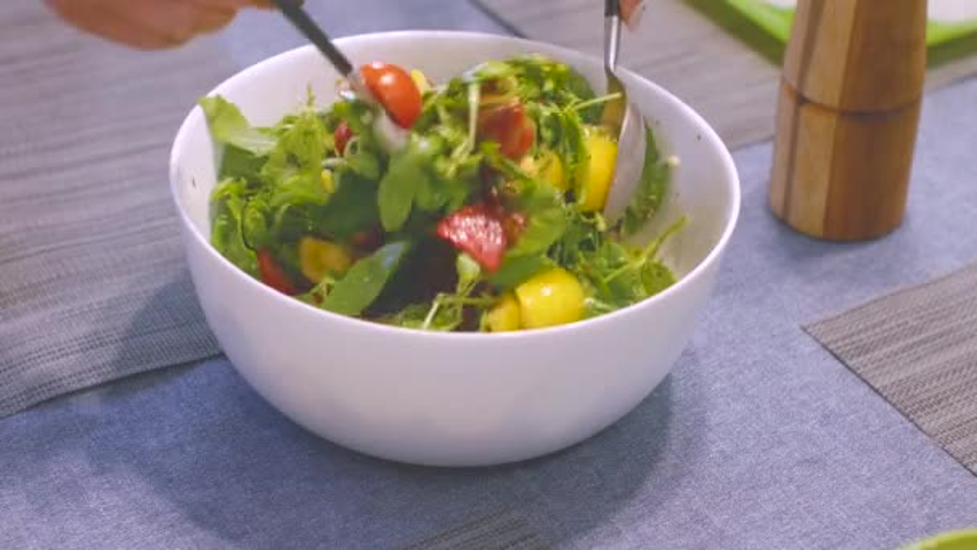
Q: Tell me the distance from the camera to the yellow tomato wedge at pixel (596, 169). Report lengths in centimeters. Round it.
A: 83 cm
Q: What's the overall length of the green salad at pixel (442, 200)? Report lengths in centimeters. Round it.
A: 21 cm
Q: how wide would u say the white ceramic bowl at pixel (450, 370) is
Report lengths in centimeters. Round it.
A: 21 cm
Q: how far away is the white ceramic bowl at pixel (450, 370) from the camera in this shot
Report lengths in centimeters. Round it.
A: 71 cm
